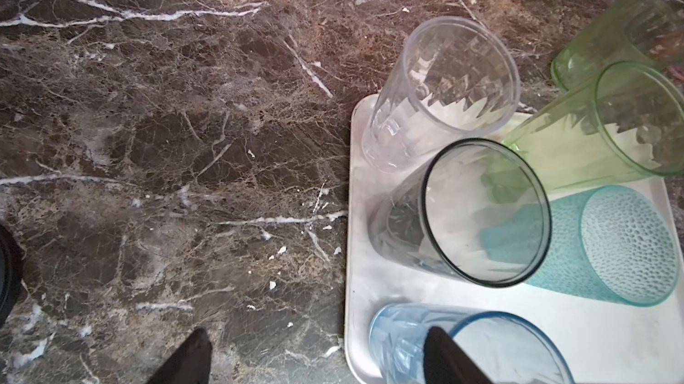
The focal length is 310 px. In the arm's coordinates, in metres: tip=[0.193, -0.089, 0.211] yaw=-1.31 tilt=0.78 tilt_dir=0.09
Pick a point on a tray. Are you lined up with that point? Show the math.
Tray: at (635, 353)
Going straight down, the gripper lands at: (278, 294)
Gap right in the image ~ 0.371 m
Gap up in the image ~ -0.058 m
Image right, in the arm's axes = (cos(yaw), sin(yaw)) = (cos(-1.31), sin(-1.31)) = (0.258, -0.966)
Image up, in the arm's axes = (-sin(yaw), cos(yaw)) = (0.966, 0.258)
Move = gap right * image right + gap up * image up = 0.371 * (0.258, -0.966) + (-0.058) * (0.966, 0.258) = (0.040, -0.373) m
Target = tip + move = (0.193, -0.089) + (0.040, -0.373) = (0.233, -0.462) m
Distance to move = sqrt(0.040**2 + (-0.373)**2) = 0.375 m
Lined up (within 0.02 m)? 0.375 >= 0.02, so no
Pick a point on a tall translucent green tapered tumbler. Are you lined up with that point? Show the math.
Tall translucent green tapered tumbler: at (580, 138)
Going straight down, the gripper lands at: (278, 294)
Gap right in the image ~ 0.210 m
Gap up in the image ~ 0.108 m
Image right, in the arm's axes = (cos(yaw), sin(yaw)) = (cos(-1.31), sin(-1.31)) = (0.258, -0.966)
Image up, in the arm's axes = (-sin(yaw), cos(yaw)) = (0.966, 0.258)
Move = gap right * image right + gap up * image up = 0.210 * (0.258, -0.966) + 0.108 * (0.966, 0.258) = (0.159, -0.175) m
Target = tip + move = (0.193, -0.089) + (0.159, -0.175) = (0.352, -0.264) m
Distance to move = sqrt(0.159**2 + (-0.175)**2) = 0.236 m
Lined up (within 0.02 m)? 0.236 >= 0.02, so no
